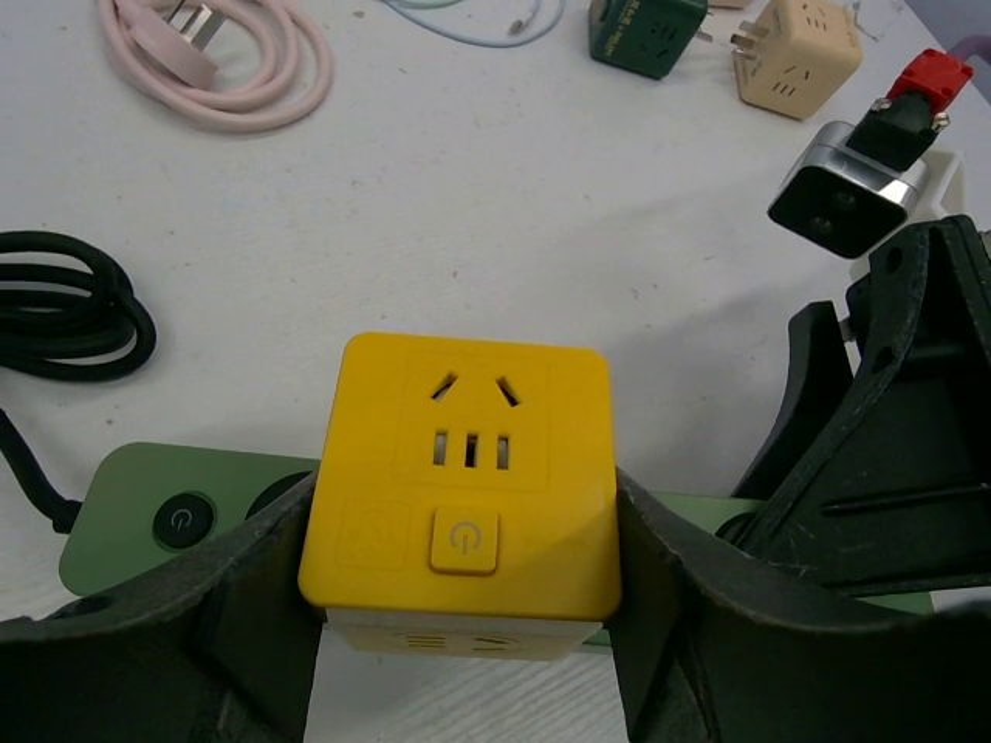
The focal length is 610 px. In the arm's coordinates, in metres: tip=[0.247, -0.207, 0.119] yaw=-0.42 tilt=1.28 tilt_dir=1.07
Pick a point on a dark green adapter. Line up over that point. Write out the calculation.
Dark green adapter: pixel (641, 37)
Where the gripper would land: (472, 476)
Gap right in the picture ≈ 0.122 m
Gap up in the picture ≈ 0.315 m
Picture right, in the arm's axes = (cos(yaw), sin(yaw)) = (cos(-0.42), sin(-0.42)) = (0.913, -0.408)
Picture up, in the arm's axes = (-sin(yaw), cos(yaw)) = (0.408, 0.913)
Move = gap right · picture right + gap up · picture up = 0.122 · (0.913, -0.408) + 0.315 · (0.408, 0.913) = (0.240, 0.238) m
Goal = tip + move = (0.247, -0.207) + (0.240, 0.238) = (0.487, 0.031) m
Length of the move = √(0.240² + 0.238²) = 0.338 m
Lined up already (within 0.02 m)? 0.338 ≥ 0.02, so no
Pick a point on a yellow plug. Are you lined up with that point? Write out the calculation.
Yellow plug: pixel (462, 537)
Where the gripper would land: (472, 476)
Gap right in the picture ≈ -0.009 m
Gap up in the picture ≈ -0.021 m
Picture right, in the arm's axes = (cos(yaw), sin(yaw)) = (cos(-0.42), sin(-0.42)) = (0.913, -0.408)
Picture up, in the arm's axes = (-sin(yaw), cos(yaw)) = (0.408, 0.913)
Move = gap right · picture right + gap up · picture up = -0.009 · (0.913, -0.408) + (-0.021) · (0.408, 0.913) = (-0.017, -0.016) m
Goal = tip + move = (0.247, -0.207) + (-0.017, -0.016) = (0.230, -0.223) m
Length of the move = √((-0.017)² + (-0.016)²) = 0.023 m
Lined up (within 0.02 m)? 0.023 ≥ 0.02, so no
